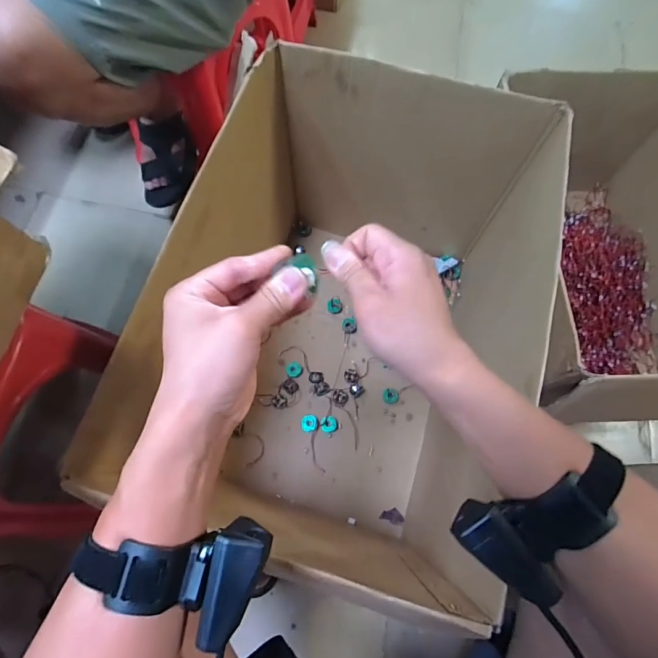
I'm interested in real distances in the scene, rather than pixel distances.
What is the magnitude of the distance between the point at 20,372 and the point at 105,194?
0.740m

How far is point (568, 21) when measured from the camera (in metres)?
1.332

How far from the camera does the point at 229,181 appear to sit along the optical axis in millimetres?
593

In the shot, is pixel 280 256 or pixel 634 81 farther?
pixel 634 81

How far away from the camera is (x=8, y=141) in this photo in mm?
1097

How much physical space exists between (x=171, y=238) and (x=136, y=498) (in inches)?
12.83

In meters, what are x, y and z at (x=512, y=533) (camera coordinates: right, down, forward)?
(0.118, 0.132, 0.259)

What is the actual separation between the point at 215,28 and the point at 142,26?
11.7 cm

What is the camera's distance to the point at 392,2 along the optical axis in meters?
1.250

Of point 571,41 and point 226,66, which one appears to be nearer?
point 226,66

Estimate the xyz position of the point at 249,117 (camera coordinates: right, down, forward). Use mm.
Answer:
(-116, -309, 587)

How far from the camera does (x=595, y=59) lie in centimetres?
124.2

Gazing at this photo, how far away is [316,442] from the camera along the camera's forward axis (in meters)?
0.831

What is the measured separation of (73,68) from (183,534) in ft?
1.727

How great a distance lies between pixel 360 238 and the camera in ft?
0.991

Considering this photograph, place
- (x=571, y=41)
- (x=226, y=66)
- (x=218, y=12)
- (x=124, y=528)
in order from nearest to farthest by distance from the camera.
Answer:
(x=124, y=528) → (x=218, y=12) → (x=226, y=66) → (x=571, y=41)

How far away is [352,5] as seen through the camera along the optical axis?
1.300 meters

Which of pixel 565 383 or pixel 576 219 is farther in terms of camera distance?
pixel 576 219

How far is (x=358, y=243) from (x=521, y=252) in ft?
1.328

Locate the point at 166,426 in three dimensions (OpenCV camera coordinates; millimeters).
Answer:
(-98, 58, 241)

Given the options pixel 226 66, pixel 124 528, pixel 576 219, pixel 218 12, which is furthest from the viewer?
pixel 576 219

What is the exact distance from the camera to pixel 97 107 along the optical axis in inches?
21.49

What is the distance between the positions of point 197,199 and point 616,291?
2.865ft
